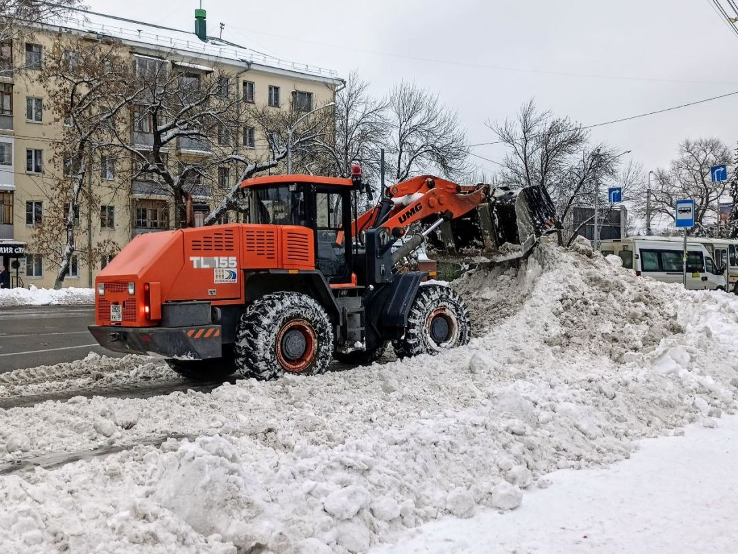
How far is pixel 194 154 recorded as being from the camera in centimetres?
4394

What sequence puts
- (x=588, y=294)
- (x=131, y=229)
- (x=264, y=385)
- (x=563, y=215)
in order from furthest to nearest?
(x=131, y=229) → (x=563, y=215) → (x=588, y=294) → (x=264, y=385)

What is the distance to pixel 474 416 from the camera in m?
5.75

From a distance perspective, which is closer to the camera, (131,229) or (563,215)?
(563,215)

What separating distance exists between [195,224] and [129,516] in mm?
5359

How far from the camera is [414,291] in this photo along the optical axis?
9.54 meters

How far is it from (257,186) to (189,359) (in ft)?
7.68

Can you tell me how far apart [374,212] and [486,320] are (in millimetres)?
2509

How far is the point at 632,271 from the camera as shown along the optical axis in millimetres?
12002

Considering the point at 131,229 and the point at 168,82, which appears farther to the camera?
the point at 131,229

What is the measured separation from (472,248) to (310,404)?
233 inches

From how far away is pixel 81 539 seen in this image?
3.44 meters

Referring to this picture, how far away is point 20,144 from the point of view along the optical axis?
132ft

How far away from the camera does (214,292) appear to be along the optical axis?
782cm

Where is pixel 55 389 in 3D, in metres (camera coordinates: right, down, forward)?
(-3.55, 1.27, 8.02)

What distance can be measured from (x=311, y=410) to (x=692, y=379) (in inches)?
171

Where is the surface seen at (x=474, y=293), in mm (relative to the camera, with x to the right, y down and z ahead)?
(1773, 278, 11899)

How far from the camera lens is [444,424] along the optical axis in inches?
213

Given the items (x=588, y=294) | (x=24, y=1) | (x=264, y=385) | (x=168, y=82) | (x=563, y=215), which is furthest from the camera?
(x=563, y=215)

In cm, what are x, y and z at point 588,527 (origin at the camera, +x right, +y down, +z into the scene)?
(133, 151, 427)

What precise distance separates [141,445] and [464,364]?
14.0 feet

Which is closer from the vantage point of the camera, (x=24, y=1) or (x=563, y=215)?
(x=24, y=1)

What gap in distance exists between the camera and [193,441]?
17.7 feet
